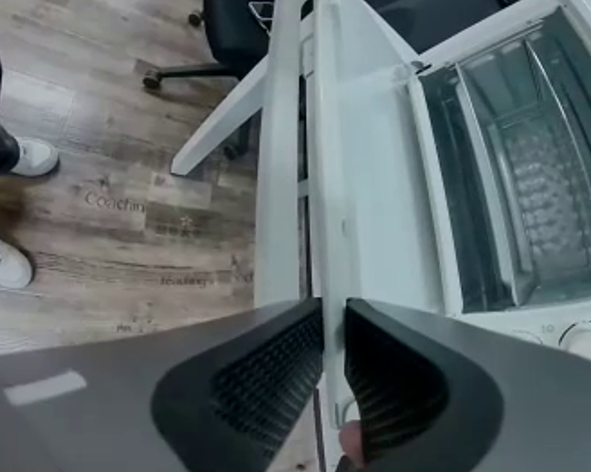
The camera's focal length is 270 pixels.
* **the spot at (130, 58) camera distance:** 793 mm
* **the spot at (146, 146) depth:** 843 mm
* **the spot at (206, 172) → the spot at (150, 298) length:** 465 mm
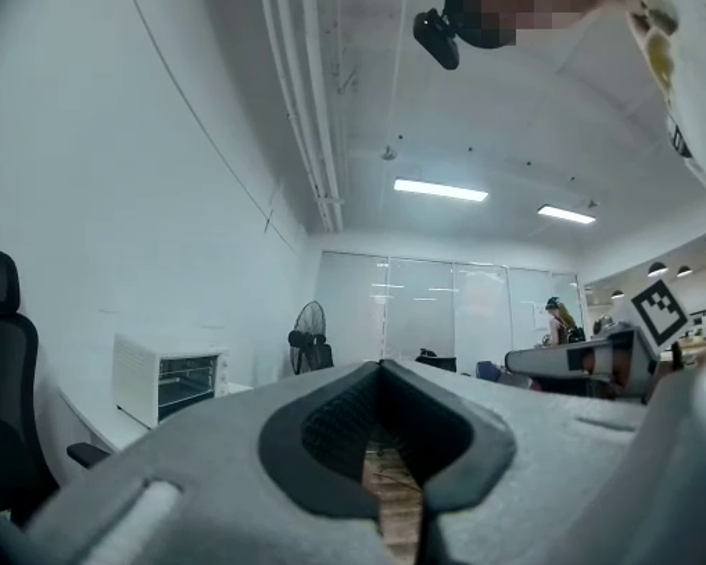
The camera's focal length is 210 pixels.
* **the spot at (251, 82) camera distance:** 1199 mm
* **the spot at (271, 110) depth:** 1612 mm
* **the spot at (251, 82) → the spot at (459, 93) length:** 2263 mm
